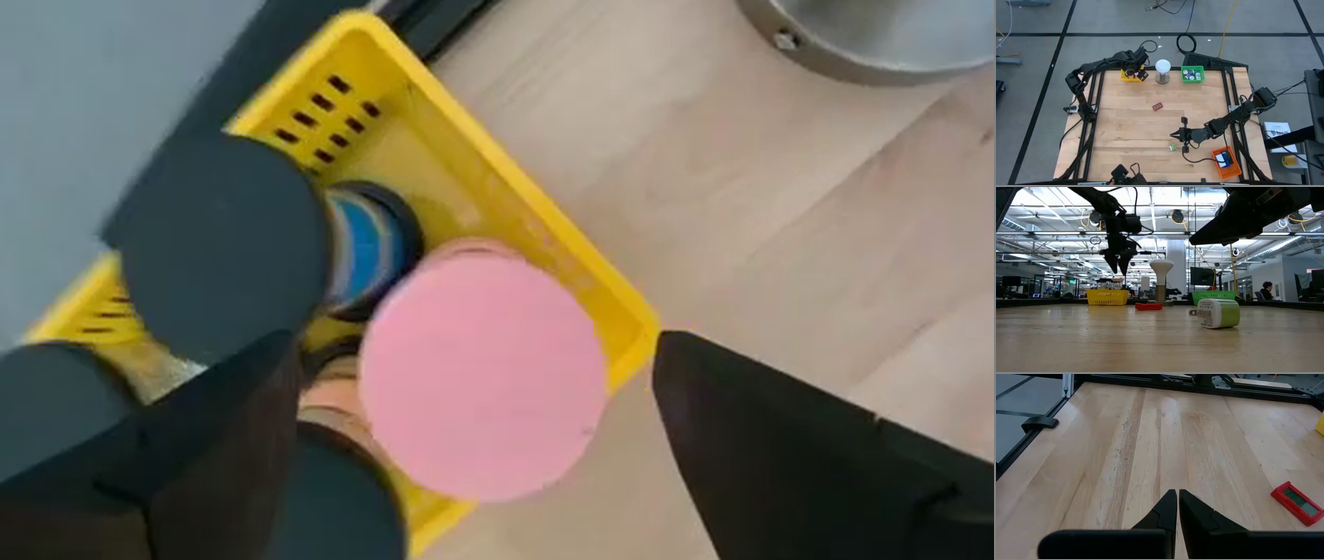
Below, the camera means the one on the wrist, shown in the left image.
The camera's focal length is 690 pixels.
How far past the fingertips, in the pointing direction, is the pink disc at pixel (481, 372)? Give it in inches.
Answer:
Estimated 1.2 in.
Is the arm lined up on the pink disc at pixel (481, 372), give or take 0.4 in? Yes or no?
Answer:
no
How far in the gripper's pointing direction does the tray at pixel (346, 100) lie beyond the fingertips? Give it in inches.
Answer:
4.1 in.
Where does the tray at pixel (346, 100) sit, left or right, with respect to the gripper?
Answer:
Should be left.
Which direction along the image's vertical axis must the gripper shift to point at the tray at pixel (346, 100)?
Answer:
Up, in the image.
